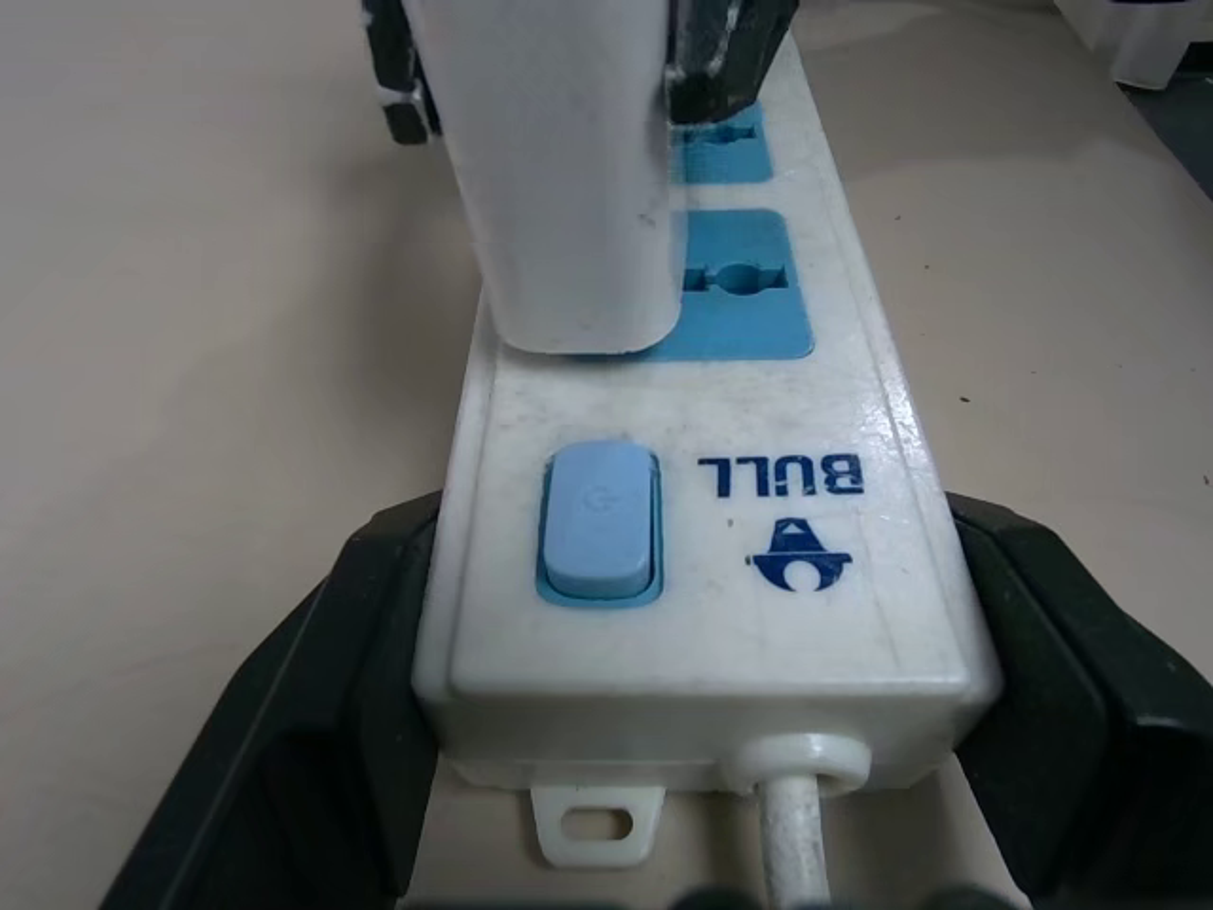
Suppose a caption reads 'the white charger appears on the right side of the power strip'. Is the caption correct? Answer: no
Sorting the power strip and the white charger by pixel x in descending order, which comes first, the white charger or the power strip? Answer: the power strip
